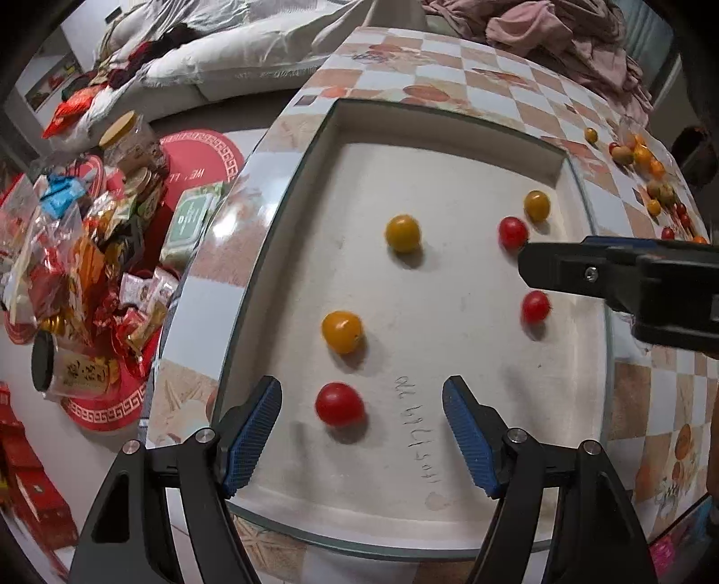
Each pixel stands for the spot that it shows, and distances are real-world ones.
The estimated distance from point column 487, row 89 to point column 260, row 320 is 37.3 cm.
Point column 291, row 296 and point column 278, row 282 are 1.3 cm apart.
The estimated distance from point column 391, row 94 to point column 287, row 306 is 25.5 cm.
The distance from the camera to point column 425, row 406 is 13.8 cm.
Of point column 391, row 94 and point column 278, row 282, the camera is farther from point column 391, row 94.
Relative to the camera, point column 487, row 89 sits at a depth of 24.7 cm.
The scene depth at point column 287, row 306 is 15.9 cm.
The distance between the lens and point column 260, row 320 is 14.7 cm.
